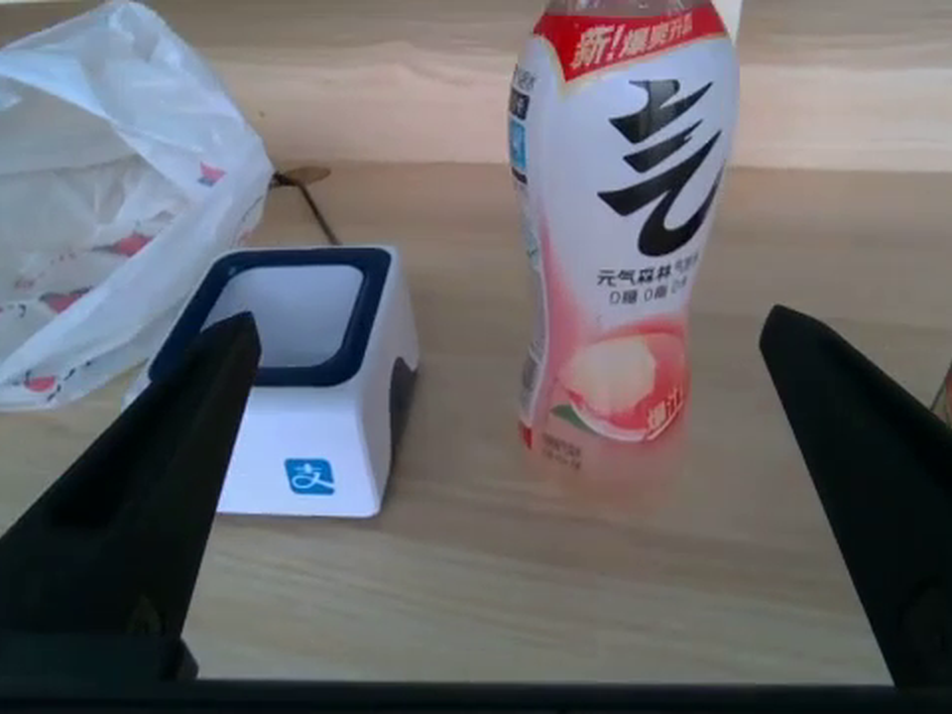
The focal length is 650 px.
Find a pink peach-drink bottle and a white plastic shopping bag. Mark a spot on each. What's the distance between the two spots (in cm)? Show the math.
Pink peach-drink bottle: at (617, 237), depth: about 18.3 cm
White plastic shopping bag: at (14, 219), depth: about 50.1 cm
Offset across the image: about 40.1 cm
Depth offset = 50.1 - 18.3 = 31.8 cm
Straight-line distance = sqrt(offset across the image^2 + depth offset^2) = sqrt(40.1^2 + 31.8^2) = 51.2 cm
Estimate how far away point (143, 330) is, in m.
0.347
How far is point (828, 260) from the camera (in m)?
0.389
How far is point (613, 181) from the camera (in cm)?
17.2
